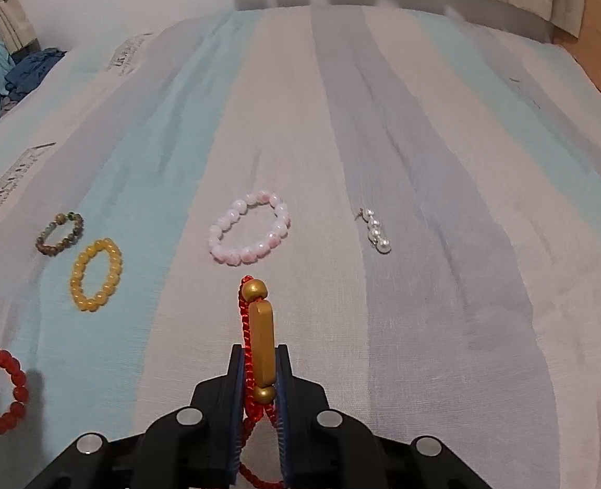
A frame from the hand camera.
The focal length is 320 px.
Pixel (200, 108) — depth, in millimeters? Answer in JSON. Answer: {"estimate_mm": 435}
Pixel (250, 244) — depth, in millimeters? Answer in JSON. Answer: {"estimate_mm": 250}
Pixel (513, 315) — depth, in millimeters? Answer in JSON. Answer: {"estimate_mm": 207}
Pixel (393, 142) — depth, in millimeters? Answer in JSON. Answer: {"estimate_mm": 356}
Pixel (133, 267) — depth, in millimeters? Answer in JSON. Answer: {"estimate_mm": 238}
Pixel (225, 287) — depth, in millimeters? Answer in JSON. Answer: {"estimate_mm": 225}
